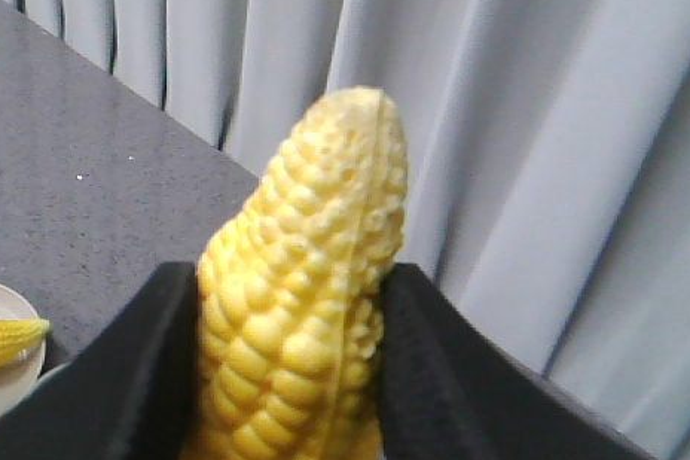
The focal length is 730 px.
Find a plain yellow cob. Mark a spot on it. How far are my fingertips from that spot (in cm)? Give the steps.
Where the fingertips would meet: at (289, 316), depth ≈ 12.0 cm
Plain yellow cob: at (283, 439), depth ≈ 9.4 cm
Forward = object depth - fingertip depth = 9.4 - 12.0 = -2.6 cm
Right of the fingertips ≈ -0.1 cm
Down from the fingertips ≈ 0.9 cm
Straight-line distance = √(forward² + right² + down²) = √((-2.6)² + (-0.1)² + 0.9²) = 2.8 cm
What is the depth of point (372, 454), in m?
0.107
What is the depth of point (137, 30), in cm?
99.2
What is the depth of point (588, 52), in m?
0.565
